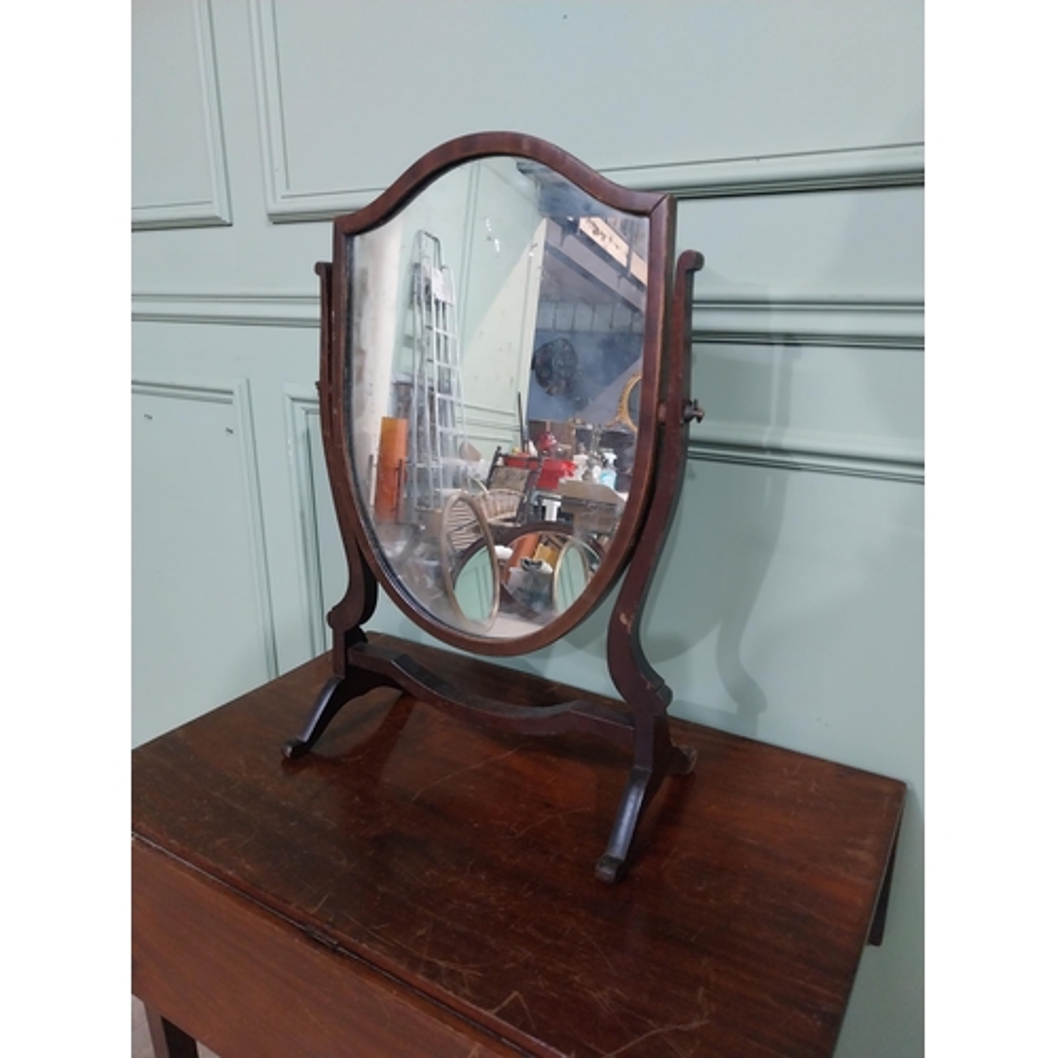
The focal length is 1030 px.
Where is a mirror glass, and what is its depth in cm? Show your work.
Pixel: (494, 390)
Edges: (481, 635), (506, 157)
Apparent size = √((506 − 481)² + (635 − 157)²) = 479 px
True size ≈ 36.6 cm
Distance from the camera = focal length × true size ÷ apparent size = 1030 × 36.6 ÷ 479 = 78.7 cm
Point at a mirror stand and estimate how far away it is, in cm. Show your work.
Pixel: (623, 621)
Edges: (602, 879), (678, 261)
Apparent size = √((678 − 602)² + (879 − 261)²) = 623 px
True size ≈ 46.5 cm
Distance from the camera = focal length × true size ÷ apparent size = 1030 × 46.5 ÷ 623 = 76.9 cm
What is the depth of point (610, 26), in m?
0.843
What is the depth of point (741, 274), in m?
0.843
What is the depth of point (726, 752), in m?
0.878
